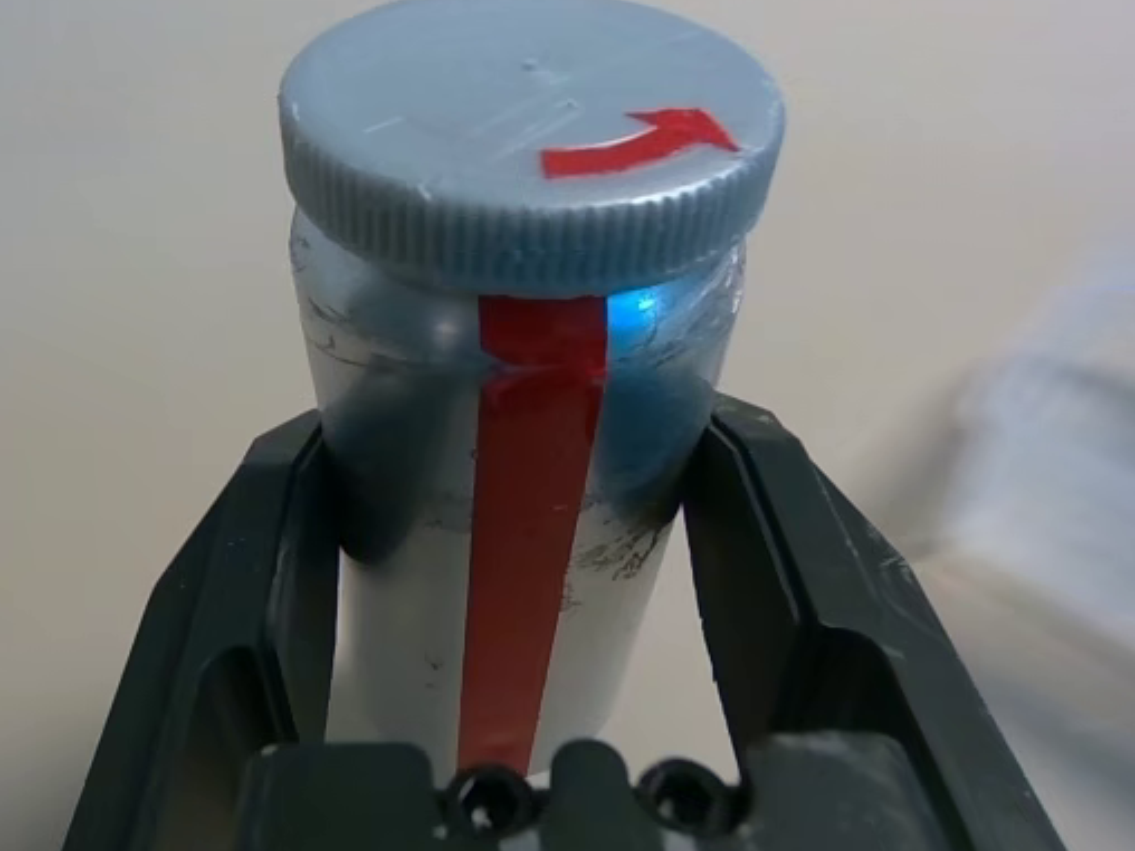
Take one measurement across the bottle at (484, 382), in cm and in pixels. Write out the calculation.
Actual size: about 4.6 cm
Opposite edges: (317, 395), (720, 365)
Size in the image = sqrt((720 - 317)^2 + (395 - 365)^2) = 404 px
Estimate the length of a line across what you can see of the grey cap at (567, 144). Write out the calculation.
Actual size: about 4.6 cm
Opposite edges: (283, 133), (776, 153)
Size in the image = sqrt((776 - 283)^2 + (153 - 133)^2) = 493 px
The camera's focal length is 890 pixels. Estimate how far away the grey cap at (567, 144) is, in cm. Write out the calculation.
Distance = focal length * actual size / size in the image = 890 * 4.6 / 493 = 8.3 cm
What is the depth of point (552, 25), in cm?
9.8
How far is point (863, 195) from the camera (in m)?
0.33
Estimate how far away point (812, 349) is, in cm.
26.6
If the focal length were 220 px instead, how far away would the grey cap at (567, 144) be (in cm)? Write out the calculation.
Distance = focal length * actual size / size in the image = 220 * 4.6 / 493 = 2.1 cm
